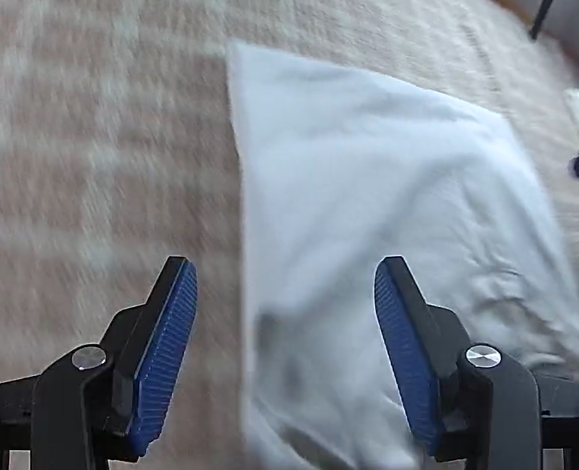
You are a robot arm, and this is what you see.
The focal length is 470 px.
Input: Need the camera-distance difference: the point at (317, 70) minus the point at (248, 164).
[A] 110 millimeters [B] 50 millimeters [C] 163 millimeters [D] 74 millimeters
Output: B
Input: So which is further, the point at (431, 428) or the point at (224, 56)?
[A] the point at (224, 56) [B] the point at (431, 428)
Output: A
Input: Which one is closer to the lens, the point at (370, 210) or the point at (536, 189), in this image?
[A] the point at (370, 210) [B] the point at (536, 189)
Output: A
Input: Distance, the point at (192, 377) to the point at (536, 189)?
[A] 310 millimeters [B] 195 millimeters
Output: A
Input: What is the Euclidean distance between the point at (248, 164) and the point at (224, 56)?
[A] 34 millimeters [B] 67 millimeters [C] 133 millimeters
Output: B
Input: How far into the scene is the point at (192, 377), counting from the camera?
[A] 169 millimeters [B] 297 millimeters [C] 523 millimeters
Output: A
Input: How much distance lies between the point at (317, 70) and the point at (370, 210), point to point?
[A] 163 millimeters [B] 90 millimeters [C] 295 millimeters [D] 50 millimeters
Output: B
